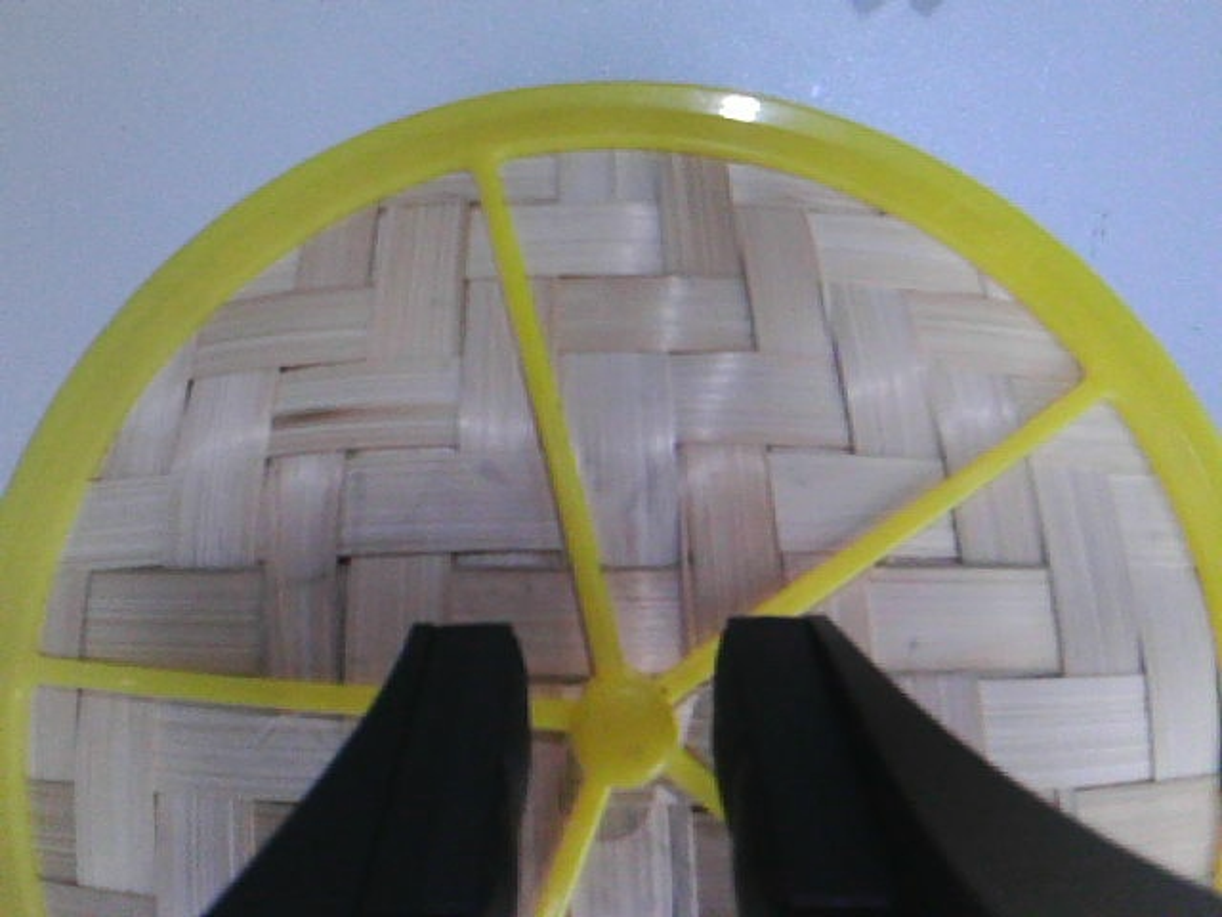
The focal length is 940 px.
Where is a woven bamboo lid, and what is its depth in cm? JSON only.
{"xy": [795, 383], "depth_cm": 15.9}
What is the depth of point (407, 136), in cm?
17.0
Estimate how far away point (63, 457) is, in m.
0.154
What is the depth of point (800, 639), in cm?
10.8
